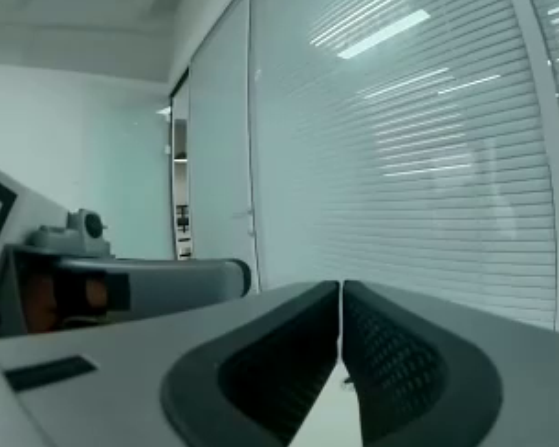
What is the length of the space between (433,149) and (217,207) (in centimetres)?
124.7

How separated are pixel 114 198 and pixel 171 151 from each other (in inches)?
28.15

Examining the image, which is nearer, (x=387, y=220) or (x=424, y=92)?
(x=424, y=92)

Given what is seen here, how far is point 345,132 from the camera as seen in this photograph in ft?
2.326

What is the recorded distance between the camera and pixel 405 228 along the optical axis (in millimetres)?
595

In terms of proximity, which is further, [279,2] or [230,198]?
[230,198]

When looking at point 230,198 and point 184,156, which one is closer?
point 230,198

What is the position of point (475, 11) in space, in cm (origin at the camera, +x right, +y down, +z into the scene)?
(37.5, -41.1, 34.8)

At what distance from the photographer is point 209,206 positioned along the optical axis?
5.438ft

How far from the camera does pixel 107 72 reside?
2481 millimetres

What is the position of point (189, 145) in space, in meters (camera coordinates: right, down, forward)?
(-0.664, -0.535, 1.977)

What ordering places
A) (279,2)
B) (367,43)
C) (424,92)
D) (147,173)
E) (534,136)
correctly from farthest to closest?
(147,173) → (279,2) → (367,43) → (424,92) → (534,136)

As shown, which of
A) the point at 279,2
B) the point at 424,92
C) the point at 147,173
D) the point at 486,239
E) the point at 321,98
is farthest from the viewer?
the point at 147,173

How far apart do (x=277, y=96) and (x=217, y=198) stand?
749 millimetres

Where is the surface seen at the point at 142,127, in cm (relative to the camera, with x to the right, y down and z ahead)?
(-142.5, -89.6, 267.1)

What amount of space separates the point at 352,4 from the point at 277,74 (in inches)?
15.90

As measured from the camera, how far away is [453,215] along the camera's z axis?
49.1cm

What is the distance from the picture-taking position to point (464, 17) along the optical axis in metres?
0.371

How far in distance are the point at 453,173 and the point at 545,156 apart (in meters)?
0.182

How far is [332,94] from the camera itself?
72.8 cm

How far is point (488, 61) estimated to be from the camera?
360 millimetres

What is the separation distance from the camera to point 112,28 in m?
2.418

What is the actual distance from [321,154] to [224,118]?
2.585 feet
